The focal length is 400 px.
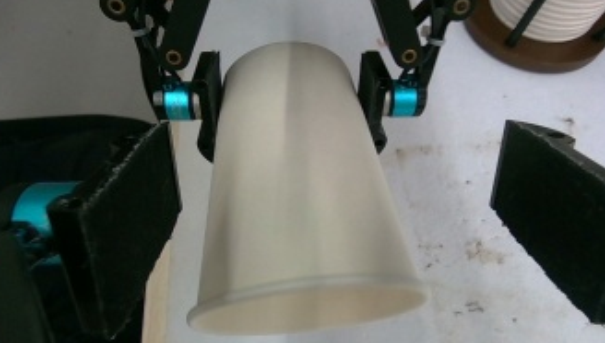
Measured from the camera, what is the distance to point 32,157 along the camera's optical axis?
0.414 m

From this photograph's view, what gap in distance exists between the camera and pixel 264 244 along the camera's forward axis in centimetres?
9.7

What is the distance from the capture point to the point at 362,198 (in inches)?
4.25

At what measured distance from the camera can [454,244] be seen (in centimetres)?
22.7

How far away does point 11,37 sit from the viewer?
1.236 metres

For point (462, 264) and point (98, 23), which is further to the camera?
point (98, 23)

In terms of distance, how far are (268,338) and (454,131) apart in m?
0.171

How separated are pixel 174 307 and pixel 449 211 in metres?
0.164

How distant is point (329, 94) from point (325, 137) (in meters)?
0.023

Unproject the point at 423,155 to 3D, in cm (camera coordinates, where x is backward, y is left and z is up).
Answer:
(-25.3, -7.7, 1.0)

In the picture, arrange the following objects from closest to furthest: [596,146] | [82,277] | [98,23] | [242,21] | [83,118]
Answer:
[82,277], [596,146], [242,21], [83,118], [98,23]

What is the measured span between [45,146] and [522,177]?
1.525 feet

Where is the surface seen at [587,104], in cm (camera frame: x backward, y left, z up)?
(-26.9, -19.4, 4.6)

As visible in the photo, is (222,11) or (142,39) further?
(222,11)

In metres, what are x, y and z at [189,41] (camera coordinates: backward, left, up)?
(-0.135, 0.038, 0.044)

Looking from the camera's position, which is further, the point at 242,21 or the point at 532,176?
the point at 242,21

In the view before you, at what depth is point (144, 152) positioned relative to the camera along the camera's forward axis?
0.086 metres

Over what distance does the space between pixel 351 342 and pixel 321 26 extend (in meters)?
0.222

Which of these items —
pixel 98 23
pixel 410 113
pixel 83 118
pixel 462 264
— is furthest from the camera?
pixel 98 23

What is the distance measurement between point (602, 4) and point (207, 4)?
0.870 ft

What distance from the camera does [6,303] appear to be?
5.2 cm

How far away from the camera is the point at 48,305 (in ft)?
1.205

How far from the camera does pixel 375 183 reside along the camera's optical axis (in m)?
0.116
